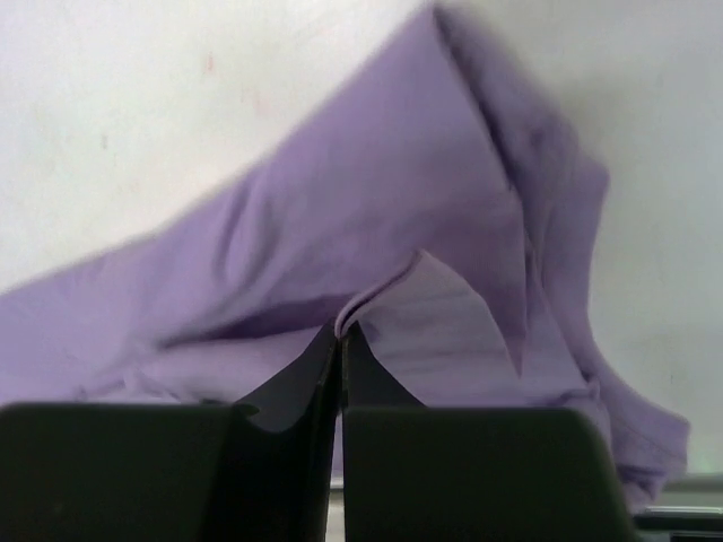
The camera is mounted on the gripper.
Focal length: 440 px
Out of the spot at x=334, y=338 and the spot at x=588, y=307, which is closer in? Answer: the spot at x=334, y=338
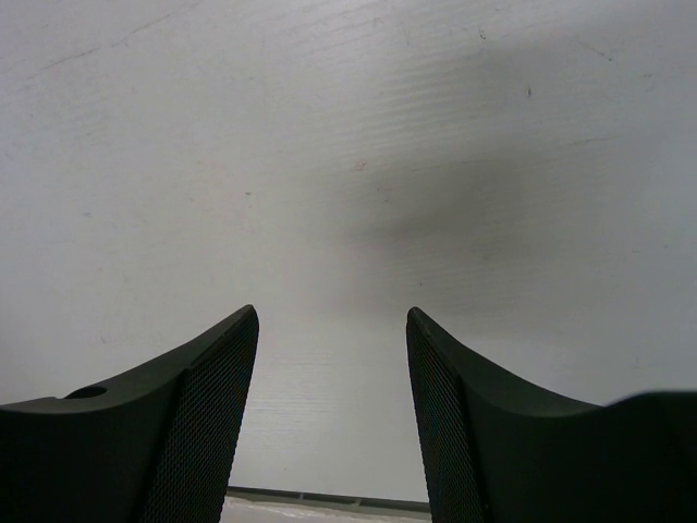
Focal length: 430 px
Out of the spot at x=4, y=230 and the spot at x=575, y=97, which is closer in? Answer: the spot at x=575, y=97
